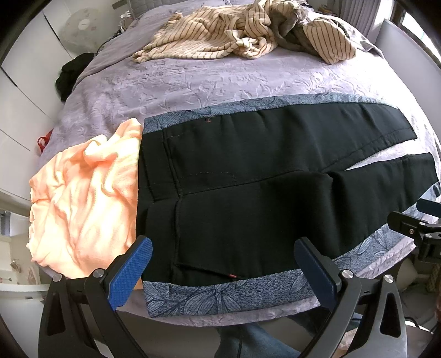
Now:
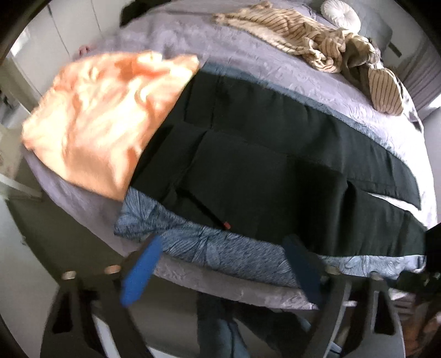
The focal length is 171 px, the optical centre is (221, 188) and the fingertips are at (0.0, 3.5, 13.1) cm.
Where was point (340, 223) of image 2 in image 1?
[337, 221]
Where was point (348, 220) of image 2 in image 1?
[344, 213]
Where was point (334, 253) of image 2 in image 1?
[341, 252]
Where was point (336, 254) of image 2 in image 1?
[343, 251]
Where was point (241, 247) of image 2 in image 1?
[252, 288]
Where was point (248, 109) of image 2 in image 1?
[203, 154]
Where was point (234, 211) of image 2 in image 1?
[233, 260]
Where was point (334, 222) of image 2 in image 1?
[329, 225]
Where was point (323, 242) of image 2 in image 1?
[325, 249]
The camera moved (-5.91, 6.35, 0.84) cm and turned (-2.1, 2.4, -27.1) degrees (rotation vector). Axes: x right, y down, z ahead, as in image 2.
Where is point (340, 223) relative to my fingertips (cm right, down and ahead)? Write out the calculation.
Match in image 1: (337, 221)
Lens distortion: too large to triangulate
Depth ≈ 22.1 cm
Right of the camera ≈ 19.1 cm
Down from the camera ≈ 5.5 cm
From the fingertips = (right, down, depth) - fingertips = (19.1, 5.5, 22.1) - (0.0, 3.5, 13.1) = (19.1, 2.0, 9.0) cm
Between the fingers? no
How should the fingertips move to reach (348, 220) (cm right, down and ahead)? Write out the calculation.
Match in image 1: (344, 213)
Lens distortion: too large to triangulate
Depth ≈ 22.1 cm
Right of the camera ≈ 21.0 cm
Down from the camera ≈ 5.3 cm
From the fingertips = (right, down, depth) - fingertips = (21.0, 5.3, 22.1) - (0.0, 3.5, 13.1) = (21.0, 1.8, 9.0) cm
Between the fingers? no
